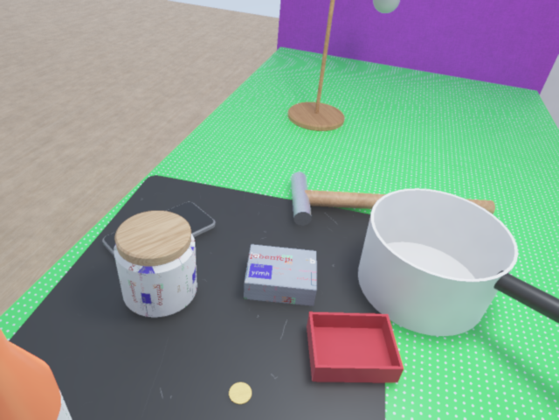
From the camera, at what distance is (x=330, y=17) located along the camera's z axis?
2.710ft

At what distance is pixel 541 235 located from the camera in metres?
0.679

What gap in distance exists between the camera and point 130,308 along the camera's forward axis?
1.603ft

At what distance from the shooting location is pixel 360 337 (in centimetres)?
48.9

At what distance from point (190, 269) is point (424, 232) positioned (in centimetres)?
33.8

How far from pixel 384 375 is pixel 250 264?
0.198m

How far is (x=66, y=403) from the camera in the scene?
0.404 m

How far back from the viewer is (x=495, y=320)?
531 mm

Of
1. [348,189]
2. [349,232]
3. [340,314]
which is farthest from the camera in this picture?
[348,189]

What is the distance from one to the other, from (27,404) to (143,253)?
198 mm

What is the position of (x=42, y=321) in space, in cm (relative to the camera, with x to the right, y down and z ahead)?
(-26.3, 12.3, 47.5)

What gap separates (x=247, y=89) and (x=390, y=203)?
0.611 m

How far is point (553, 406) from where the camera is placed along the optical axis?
44.5 centimetres

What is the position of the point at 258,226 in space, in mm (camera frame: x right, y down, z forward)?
(-32, 24, 638)

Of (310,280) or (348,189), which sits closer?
(310,280)

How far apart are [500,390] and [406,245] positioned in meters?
0.225

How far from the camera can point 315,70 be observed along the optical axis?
1.216m

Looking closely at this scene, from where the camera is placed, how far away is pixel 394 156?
33.44 inches

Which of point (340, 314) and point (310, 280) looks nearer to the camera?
point (340, 314)

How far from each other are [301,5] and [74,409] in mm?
1214

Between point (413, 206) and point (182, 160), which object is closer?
point (413, 206)

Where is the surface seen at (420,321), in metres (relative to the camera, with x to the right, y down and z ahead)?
(0.162, 0.128, 0.493)

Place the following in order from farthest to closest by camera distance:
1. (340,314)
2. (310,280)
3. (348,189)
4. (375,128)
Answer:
(375,128)
(348,189)
(310,280)
(340,314)
